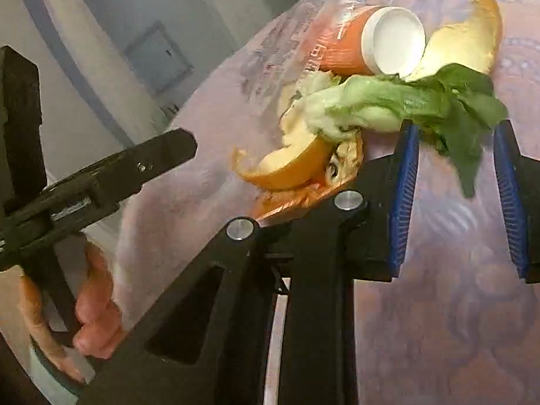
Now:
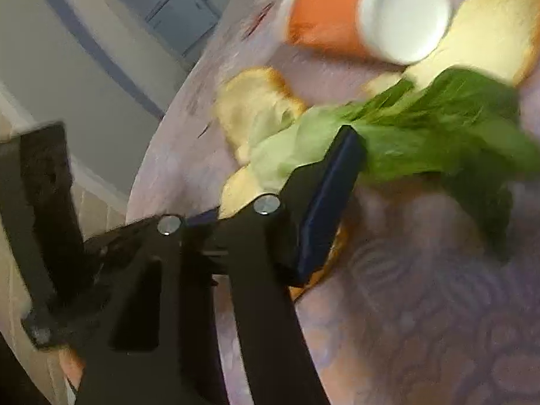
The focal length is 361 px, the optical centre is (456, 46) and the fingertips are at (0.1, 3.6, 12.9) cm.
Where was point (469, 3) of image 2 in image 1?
[439, 34]
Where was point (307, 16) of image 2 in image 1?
[318, 44]
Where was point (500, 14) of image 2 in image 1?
[461, 40]
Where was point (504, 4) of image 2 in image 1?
[464, 33]
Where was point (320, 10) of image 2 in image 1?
[329, 40]
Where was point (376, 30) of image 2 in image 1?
[373, 53]
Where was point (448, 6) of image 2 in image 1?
[423, 37]
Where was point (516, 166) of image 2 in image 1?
[489, 129]
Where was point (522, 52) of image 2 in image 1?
[483, 59]
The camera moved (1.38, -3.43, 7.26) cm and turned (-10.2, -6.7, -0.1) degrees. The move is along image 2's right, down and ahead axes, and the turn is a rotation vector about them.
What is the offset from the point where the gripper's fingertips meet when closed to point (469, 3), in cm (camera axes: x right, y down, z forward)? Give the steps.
In image 1: (439, 34)
Lens distortion: small
Without the rotation = (439, 34) rotated by (10.2, 6.7, 0.1) degrees = (482, -32)
Disparity in y = -32 - 3 = -35 px
Pixels from centre = -32 - 46 = -78 px
Depth = (focal length * move down - pixels from centre * move ahead) / disparity = (361 * (-3.43) - (-78) * 7.26) / (-35) = (-1238.23 - (-566.28)) / (-35) = -671.95 / (-35) = 19.2 cm
Right of the camera = (x - centre x) * depth / focal length = (469 - 456) * 19.2 / 361 = 0.7 cm
Down from the camera = (y - centre y) * depth / focal length = (3 - 46) * 19.2 / 361 = -2.3 cm
From the fingertips = (right, down, depth) - fingertips = (0.7, -2.3, 19.2) - (0.1, 3.6, 12.9) = (0.6, -5.9, 6.3) cm
Between the fingers? no
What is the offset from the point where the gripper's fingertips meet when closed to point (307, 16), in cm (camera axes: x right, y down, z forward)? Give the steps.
In image 1: (318, 44)
Lens distortion: small
Without the rotation = (318, 44) rotated by (10.2, 6.7, 0.1) degrees = (363, -20)
Disparity in x = 363 - 307 = 56 px
Pixels from centre = 363 - 456 = -93 px
Depth = (focal length * move right - pixels from centre * move ahead) / disparity = (361 * 1.38 - (-93) * 7.26) / 56 = (498.18 - (-675.18)) / 56 = 1173.36 / 56 = 21.0 cm
Right of the camera ≈ -9.2 cm
Down from the camera ≈ -1.9 cm
From the fingertips = (right, down, depth) - fingertips = (-9.2, -1.9, 21.0) - (0.1, 3.6, 12.9) = (-9.3, -5.5, 8.1) cm
Between the fingers? no
